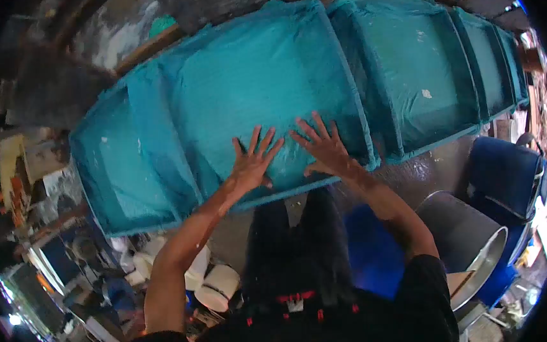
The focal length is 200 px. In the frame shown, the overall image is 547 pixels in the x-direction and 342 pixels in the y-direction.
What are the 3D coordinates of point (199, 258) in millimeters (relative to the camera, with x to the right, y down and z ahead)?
(-584, 706, 1371)

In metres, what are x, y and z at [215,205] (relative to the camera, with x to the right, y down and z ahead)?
(-0.125, 0.074, 0.405)

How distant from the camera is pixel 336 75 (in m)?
0.489

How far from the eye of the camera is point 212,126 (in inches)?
21.39

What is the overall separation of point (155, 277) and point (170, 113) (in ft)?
1.405

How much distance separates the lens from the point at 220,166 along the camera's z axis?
577mm

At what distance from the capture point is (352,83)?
0.448 meters

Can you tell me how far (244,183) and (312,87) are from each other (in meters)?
0.323

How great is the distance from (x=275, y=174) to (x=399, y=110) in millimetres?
449

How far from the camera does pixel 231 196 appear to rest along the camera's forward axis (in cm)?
44.4

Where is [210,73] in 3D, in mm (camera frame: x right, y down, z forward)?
(-183, -285, 498)

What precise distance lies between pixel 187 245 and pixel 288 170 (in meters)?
0.354

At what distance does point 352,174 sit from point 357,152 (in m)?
0.128

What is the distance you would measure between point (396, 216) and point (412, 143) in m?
0.374

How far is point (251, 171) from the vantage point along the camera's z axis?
49.4 centimetres

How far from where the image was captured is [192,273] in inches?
48.92

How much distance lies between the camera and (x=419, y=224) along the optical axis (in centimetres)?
29.3

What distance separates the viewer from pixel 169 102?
0.482 m
